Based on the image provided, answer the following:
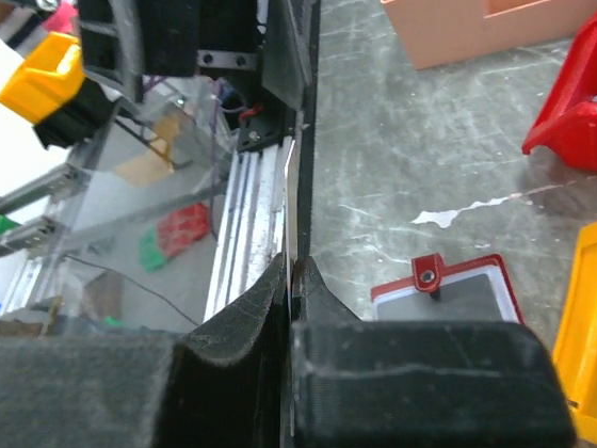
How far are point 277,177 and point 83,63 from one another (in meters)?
0.285

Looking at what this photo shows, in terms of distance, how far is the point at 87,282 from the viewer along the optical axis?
0.638 m

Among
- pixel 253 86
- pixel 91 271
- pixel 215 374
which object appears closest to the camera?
pixel 215 374

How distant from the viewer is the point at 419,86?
426mm

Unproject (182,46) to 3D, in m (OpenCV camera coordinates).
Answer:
(-0.064, -0.099, 0.232)

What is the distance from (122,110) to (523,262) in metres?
0.789

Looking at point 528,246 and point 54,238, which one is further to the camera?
point 54,238

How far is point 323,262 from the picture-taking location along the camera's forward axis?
0.390 m

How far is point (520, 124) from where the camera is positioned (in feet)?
1.124

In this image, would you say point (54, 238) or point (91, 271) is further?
point (54, 238)

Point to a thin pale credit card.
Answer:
(294, 186)

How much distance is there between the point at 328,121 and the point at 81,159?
605mm

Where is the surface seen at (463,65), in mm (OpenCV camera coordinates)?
(164, -158, 406)

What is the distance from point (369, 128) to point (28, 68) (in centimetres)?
64.8

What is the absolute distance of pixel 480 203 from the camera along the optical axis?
0.331 m

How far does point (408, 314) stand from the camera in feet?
1.014

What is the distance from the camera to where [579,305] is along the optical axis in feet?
0.755

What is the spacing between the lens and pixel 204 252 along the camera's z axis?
20.75 inches
